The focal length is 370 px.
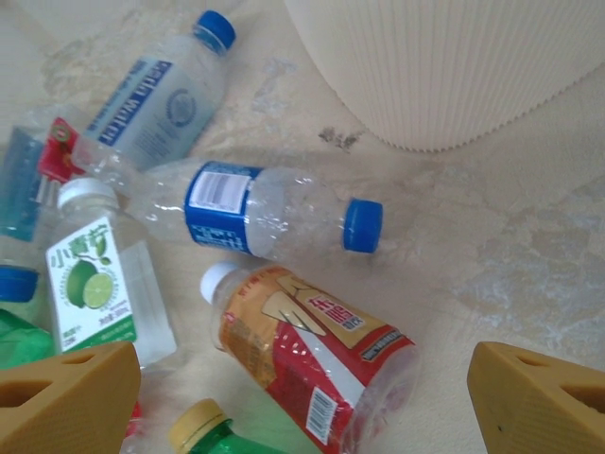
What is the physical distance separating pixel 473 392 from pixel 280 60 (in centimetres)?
29.6

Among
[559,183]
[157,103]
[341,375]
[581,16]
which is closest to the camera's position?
[341,375]

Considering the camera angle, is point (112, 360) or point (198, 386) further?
point (198, 386)

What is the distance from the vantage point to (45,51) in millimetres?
422

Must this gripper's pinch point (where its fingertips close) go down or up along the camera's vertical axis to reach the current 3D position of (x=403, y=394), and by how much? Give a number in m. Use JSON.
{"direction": "down", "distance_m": 0.051}

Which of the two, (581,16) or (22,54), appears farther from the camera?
(22,54)

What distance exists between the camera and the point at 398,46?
6.64 inches

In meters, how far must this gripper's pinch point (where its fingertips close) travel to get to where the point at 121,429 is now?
0.047

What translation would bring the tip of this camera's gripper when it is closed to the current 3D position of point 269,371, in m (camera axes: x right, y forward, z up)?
(-0.015, 0.081, -0.035)

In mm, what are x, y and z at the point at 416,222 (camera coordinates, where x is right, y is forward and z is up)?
(74, 238, 1)

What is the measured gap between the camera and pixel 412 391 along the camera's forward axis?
0.205 meters

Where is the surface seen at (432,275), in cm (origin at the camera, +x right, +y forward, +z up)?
(8.0, 22.5, -3.1)

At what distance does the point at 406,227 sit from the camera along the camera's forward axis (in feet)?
0.784

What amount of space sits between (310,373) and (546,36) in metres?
0.192

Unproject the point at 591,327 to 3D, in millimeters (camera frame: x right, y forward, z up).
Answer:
(153, 194, -54)

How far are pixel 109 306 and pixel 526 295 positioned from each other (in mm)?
247

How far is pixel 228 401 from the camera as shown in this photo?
232 millimetres

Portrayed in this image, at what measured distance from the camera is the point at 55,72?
0.403m

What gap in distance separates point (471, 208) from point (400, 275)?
0.061 meters

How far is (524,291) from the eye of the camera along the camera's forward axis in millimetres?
208

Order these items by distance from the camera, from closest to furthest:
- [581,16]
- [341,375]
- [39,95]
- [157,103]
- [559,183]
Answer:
[341,375]
[581,16]
[559,183]
[157,103]
[39,95]

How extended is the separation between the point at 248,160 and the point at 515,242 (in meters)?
0.193

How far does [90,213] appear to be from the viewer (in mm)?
269

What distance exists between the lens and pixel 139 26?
1.274 feet

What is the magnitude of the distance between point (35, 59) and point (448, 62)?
1.516 ft

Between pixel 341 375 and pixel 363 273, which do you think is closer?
pixel 341 375

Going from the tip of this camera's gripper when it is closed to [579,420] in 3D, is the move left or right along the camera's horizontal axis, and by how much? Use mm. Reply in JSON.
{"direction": "right", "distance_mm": 44}
